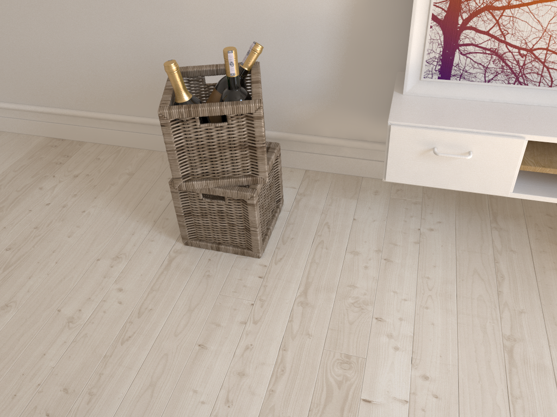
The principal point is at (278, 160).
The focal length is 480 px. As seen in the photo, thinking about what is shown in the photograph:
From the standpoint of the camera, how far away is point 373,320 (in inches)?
52.1

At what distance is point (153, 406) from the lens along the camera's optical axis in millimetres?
1159

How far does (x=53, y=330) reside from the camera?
4.43 feet

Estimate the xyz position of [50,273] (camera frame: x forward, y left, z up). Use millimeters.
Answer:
(1525, 725, -362)

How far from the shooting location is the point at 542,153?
133 centimetres

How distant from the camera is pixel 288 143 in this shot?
1.86m

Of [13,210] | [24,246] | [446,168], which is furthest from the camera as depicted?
[13,210]

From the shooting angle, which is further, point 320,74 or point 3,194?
point 3,194

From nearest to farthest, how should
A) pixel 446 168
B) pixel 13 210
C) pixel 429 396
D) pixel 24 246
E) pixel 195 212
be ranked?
pixel 429 396, pixel 446 168, pixel 195 212, pixel 24 246, pixel 13 210

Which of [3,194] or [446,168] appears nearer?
[446,168]

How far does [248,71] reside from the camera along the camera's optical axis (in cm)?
143

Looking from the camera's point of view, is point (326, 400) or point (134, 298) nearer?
point (326, 400)

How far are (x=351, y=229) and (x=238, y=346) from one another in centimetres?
55

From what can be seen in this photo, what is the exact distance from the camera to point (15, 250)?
5.31 ft

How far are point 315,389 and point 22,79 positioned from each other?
5.72 feet

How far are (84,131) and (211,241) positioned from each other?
94cm

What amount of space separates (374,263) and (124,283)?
2.54ft

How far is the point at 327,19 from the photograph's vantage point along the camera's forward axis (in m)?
1.54

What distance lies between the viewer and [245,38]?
5.45ft

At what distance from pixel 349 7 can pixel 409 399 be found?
1.11 metres

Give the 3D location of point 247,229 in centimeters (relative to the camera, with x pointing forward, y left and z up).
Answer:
(148, 9, -22)

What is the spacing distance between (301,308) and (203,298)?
11.5 inches

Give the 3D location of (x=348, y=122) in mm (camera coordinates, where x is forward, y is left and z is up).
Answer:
(1742, -254, 138)
